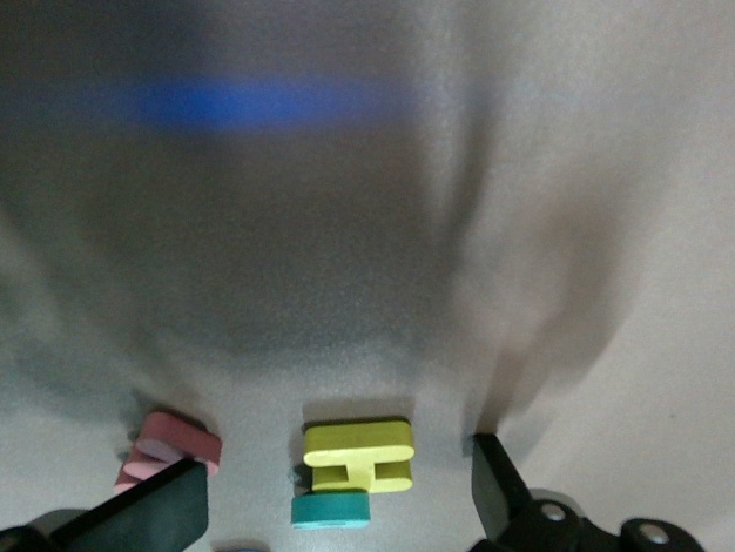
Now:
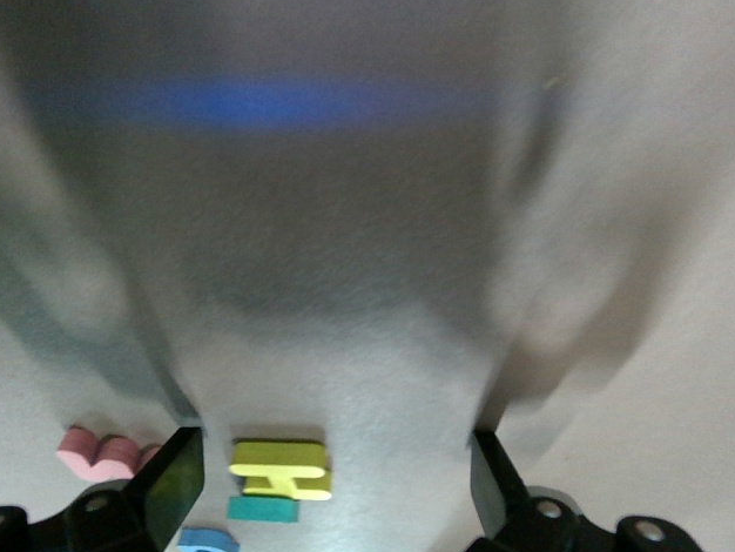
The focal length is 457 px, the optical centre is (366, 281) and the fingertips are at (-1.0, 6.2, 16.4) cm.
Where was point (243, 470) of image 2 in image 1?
[317, 459]
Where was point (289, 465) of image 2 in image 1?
[373, 447]
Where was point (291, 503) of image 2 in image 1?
[367, 497]
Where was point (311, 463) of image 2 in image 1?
[400, 442]
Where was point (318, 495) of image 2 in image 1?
[398, 484]
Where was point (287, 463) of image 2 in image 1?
[370, 445]
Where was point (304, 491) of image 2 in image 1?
[383, 481]
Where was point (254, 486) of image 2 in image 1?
[325, 481]
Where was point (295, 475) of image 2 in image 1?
[378, 459]
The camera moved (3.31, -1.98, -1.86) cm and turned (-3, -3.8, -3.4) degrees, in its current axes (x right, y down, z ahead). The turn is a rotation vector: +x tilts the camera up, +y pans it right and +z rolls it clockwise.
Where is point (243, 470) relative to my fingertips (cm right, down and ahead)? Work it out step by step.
In image 1: (317, 459)
Lens distortion: small
Without the rotation = (317, 459) rotated by (3, 3.8, 3.4) degrees = (339, 429)
Shift in x = 339 - 243 = 96 px
Pixels from centre = 339 - 366 = -27 px
Depth = (focal length * move right - pixels from centre * move ahead) / shift = (457 * 3.31 - (-27) * (-1.86)) / 96 = (1512.67 - 50.22) / 96 = 1462.45 / 96 = 15.2 cm
Right of the camera = (x - centre x) * depth / focal length = (243 - 366) * 15.2 / 457 = -4.1 cm
Down from the camera = (y - centre y) * depth / focal length = (470 - 281) * 15.2 / 457 = 6.3 cm
Offset = (right, down, depth) - fingertips = (-4.1, 6.3, 15.2) - (-1.0, 6.2, 16.4) = (-3.1, 0.1, -1.2) cm
Is that point where the fingertips would close? maybe
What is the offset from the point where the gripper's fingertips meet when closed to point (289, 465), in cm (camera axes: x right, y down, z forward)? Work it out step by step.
In image 1: (373, 447)
Lens distortion: small
Without the rotation = (373, 447) rotated by (3, 3.8, 3.4) degrees = (394, 422)
Shift in x = 394 - 289 = 105 px
Pixels from centre = 394 - 366 = 28 px
Depth = (focal length * move right - pixels from centre * move ahead) / shift = (457 * 3.31 - 28 * (-1.86)) / 105 = (1512.67 - (-52.08)) / 105 = 1564.75 / 105 = 14.9 cm
Right of the camera = (x - centre x) * depth / focal length = (289 - 366) * 14.9 / 457 = -2.5 cm
Down from the camera = (y - centre y) * depth / focal length = (465 - 281) * 14.9 / 457 = 6.0 cm
Offset = (right, down, depth) - fingertips = (-2.5, 6.0, 14.9) - (-1.0, 6.2, 16.4) = (-1.5, -0.2, -1.5) cm
Is that point where the fingertips would close? yes
